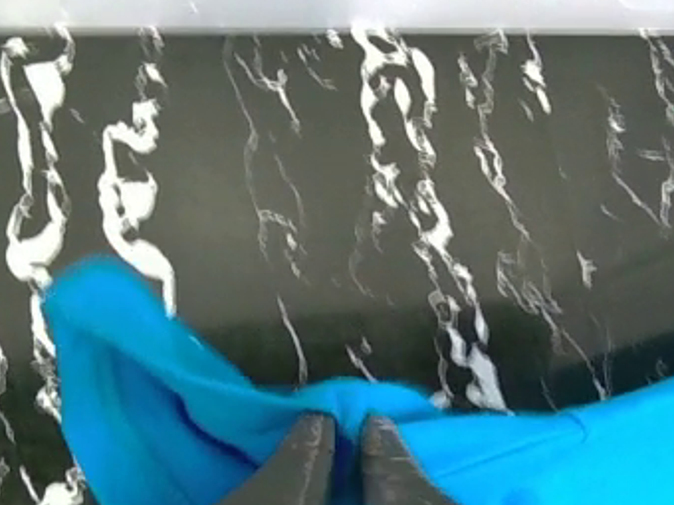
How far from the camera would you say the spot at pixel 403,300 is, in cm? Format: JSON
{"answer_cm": 35.9}
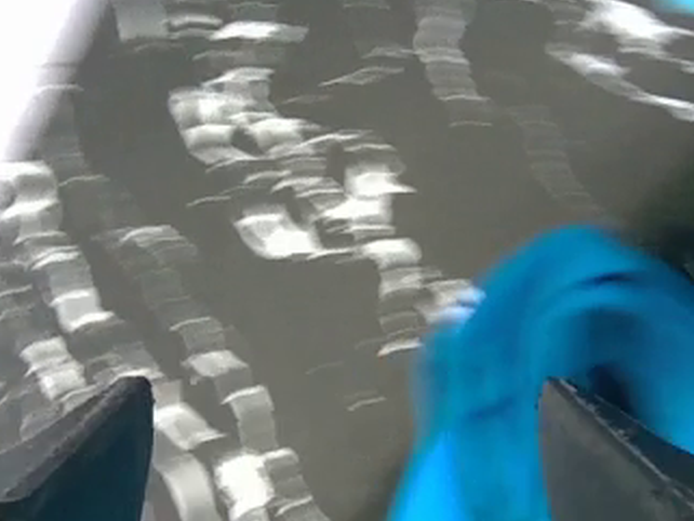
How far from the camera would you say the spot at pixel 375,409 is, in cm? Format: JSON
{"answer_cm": 26.1}
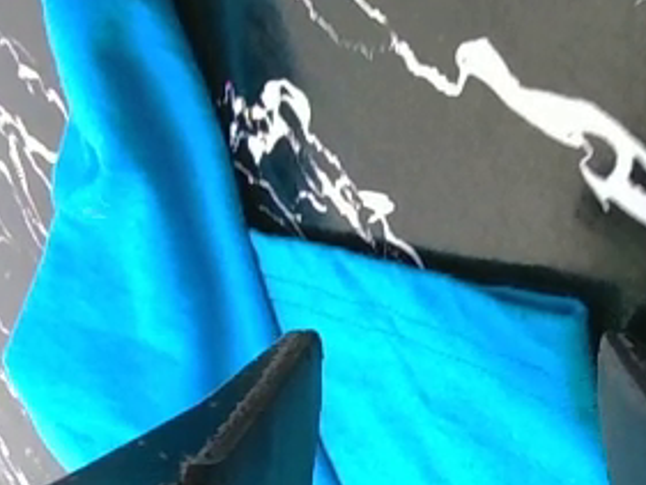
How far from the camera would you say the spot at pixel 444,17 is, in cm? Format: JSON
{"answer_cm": 14.9}
